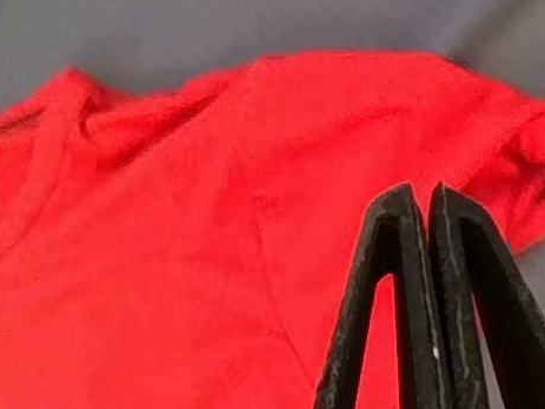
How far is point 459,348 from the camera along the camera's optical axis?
0.092 m

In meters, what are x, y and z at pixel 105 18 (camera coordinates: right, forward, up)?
(-0.083, 0.399, 0.094)

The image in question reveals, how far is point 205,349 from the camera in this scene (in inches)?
13.97

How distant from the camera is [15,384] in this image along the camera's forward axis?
39.2 cm

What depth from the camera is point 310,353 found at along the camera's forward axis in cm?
32.9

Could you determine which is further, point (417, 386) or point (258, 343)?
point (258, 343)

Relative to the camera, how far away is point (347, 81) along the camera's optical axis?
342 mm

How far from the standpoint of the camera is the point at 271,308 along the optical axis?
0.344 m

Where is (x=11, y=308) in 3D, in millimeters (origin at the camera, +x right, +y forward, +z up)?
(-130, 397, -52)

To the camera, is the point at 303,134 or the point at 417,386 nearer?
the point at 417,386

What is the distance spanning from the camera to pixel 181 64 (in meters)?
0.383

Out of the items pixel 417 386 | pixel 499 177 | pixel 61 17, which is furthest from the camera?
pixel 61 17

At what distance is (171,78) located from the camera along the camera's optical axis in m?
0.384

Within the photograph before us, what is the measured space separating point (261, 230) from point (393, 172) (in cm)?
6.7

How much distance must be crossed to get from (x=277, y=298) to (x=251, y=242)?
0.030 metres

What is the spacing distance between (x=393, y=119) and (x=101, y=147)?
5.75 inches

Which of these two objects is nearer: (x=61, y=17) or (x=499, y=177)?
(x=499, y=177)

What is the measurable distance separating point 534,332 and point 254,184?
0.268 m

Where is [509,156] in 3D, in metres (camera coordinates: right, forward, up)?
(0.103, 0.323, 0.021)

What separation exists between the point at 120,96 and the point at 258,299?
127 millimetres

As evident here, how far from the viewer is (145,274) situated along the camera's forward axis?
37.2 cm

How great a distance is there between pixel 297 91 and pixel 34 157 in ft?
0.456

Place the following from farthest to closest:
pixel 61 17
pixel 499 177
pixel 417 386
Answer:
pixel 61 17, pixel 499 177, pixel 417 386
